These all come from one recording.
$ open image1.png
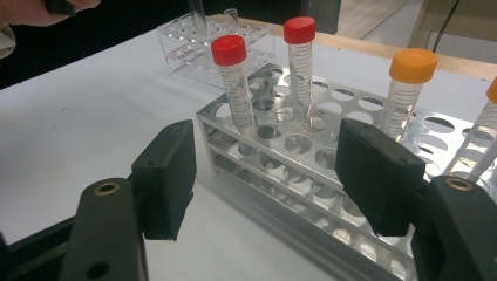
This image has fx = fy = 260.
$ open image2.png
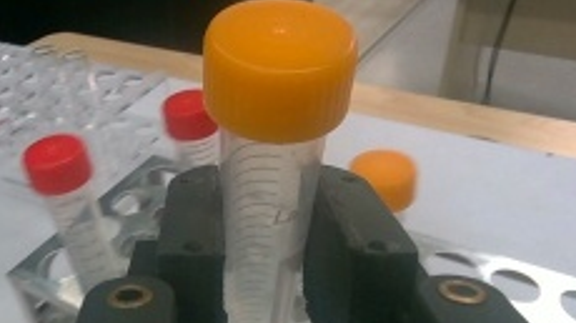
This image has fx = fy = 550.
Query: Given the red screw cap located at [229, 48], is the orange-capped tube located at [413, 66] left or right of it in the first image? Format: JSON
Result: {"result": "right"}
